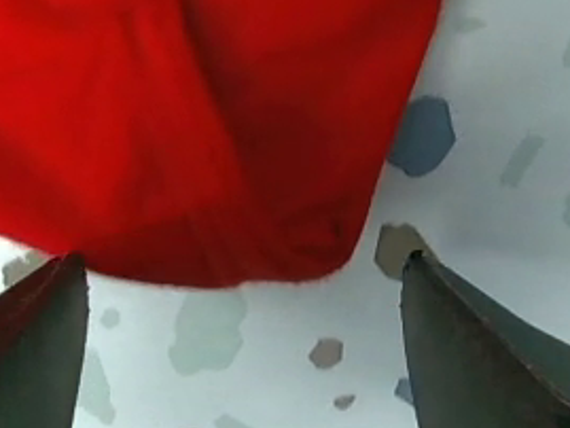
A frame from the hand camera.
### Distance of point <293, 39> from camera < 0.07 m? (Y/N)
N

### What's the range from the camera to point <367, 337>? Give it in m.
Approximately 0.173 m.

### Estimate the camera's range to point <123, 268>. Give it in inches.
Point <123, 268> sits about 6.4 in away.

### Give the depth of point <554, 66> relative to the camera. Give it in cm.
14.3 cm, roughly.

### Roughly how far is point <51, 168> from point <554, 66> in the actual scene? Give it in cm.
That's roughly 9.3 cm.

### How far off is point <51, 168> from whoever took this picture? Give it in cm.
Approximately 15.8 cm.

